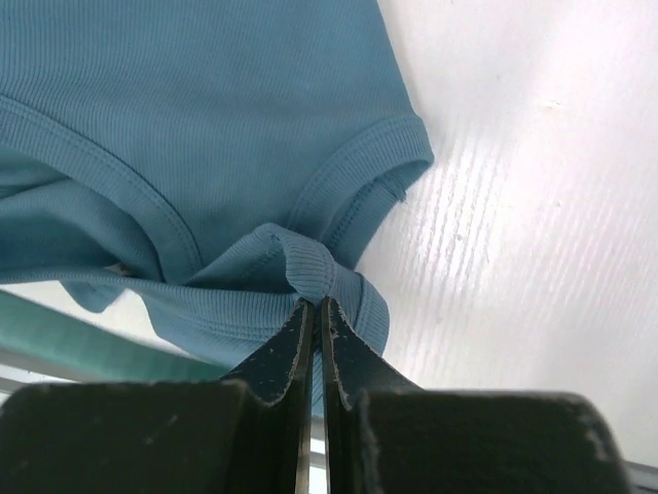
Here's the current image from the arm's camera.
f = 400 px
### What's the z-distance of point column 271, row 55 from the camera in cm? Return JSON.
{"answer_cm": 17.0}

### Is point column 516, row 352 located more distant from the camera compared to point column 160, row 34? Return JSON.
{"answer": true}

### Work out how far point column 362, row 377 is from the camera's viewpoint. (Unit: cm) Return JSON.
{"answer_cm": 7.9}

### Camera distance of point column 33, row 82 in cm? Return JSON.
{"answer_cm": 16.5}

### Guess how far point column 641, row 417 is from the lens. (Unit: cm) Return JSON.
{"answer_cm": 21.8}

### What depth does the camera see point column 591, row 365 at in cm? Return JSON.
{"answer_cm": 21.3}

